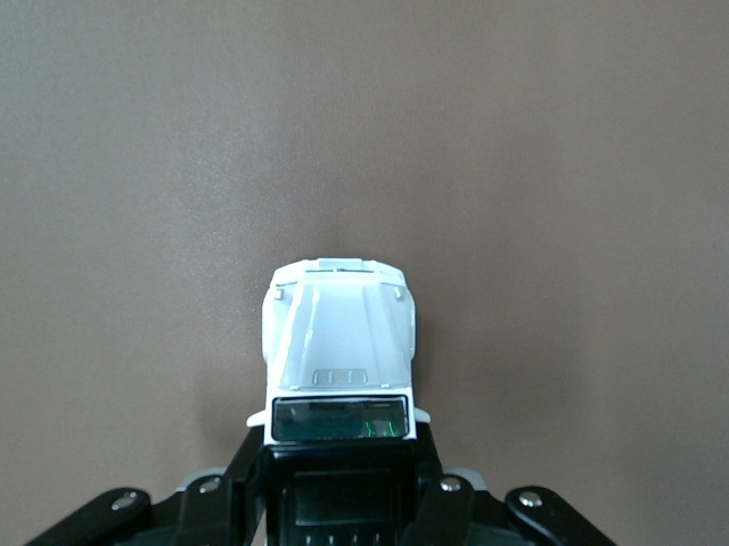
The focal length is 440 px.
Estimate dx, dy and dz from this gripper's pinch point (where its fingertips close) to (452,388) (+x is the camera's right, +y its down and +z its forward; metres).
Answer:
(0.043, -0.020, 0.006)

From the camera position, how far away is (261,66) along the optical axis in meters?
0.159

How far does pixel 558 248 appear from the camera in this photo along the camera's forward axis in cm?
17.1

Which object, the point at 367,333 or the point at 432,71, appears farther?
the point at 432,71

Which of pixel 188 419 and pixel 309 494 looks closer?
pixel 309 494

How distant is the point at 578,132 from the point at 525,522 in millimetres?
140

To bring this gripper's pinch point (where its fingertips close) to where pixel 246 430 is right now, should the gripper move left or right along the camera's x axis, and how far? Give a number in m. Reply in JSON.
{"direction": "left", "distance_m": 0.035}

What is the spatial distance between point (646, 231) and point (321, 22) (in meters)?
0.148

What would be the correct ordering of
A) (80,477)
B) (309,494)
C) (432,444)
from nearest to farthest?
(309,494) → (432,444) → (80,477)

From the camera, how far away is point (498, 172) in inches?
6.60

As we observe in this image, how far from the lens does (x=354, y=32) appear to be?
0.161 meters

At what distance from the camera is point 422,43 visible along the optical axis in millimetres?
163

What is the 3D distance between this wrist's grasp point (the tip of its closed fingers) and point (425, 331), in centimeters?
5.3

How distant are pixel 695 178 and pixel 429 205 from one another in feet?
0.354

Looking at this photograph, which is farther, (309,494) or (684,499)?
(684,499)

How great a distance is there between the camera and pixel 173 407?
0.162m

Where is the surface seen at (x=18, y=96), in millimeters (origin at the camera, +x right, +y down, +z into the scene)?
(-122, -64, 153)

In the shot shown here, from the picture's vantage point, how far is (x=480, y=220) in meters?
0.168

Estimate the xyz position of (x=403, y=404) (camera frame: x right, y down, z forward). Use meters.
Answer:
(0.011, 0.038, 0.131)

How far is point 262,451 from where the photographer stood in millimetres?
122

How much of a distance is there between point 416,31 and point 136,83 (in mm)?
103

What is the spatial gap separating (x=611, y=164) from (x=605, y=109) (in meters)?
0.021

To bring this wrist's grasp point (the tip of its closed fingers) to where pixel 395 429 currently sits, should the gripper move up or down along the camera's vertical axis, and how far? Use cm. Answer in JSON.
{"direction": "up", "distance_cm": 1.9}

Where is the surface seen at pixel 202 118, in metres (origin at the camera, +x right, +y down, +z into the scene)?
(-0.060, -0.057, 0.158)

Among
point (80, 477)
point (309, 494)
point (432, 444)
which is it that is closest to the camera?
point (309, 494)

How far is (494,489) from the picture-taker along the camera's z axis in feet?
0.572

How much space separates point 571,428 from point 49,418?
198 millimetres
